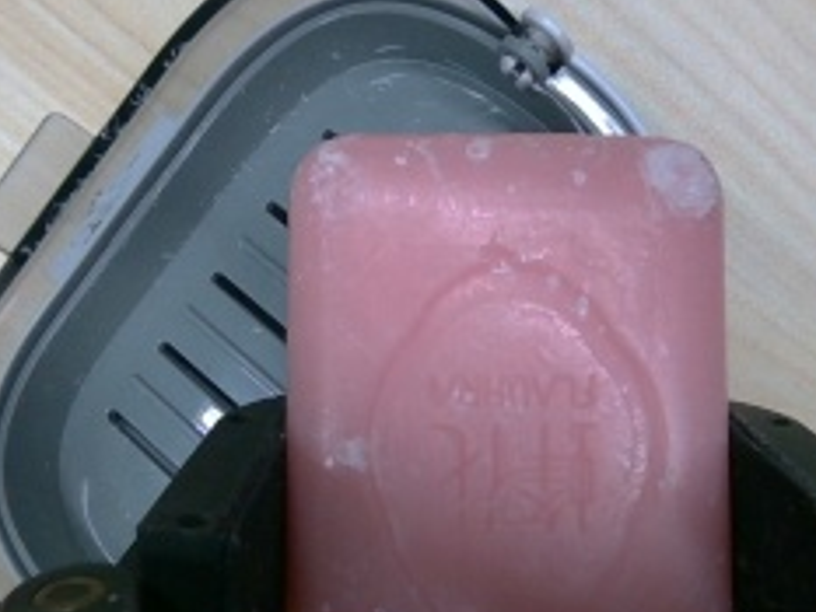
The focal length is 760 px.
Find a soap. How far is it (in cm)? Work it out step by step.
Location: (509, 606)
Edges: (288, 458), (726, 458)
Size in pixels = 726 - 288 = 438 px
Real size: about 5.0 cm
Depth = focal length * real size / size in pixels = 760 * 5.0 / 438 = 8.7 cm
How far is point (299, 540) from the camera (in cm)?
8.7
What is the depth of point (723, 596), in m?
0.09
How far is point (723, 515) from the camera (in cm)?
8.7
